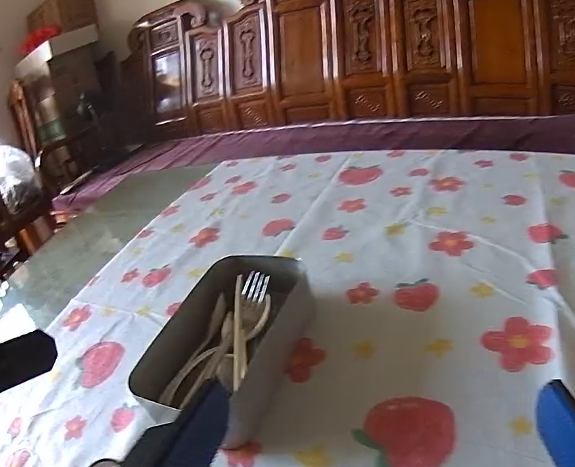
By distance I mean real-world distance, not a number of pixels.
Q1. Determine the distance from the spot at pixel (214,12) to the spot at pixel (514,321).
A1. 1.74 metres

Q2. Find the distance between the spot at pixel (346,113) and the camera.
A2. 1.46 metres

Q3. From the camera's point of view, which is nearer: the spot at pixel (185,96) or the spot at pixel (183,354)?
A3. The spot at pixel (183,354)

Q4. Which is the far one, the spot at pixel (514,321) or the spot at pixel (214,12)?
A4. The spot at pixel (214,12)

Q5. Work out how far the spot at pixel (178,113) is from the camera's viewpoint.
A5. 1.84 metres

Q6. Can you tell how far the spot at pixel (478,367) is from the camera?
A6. 0.32 metres

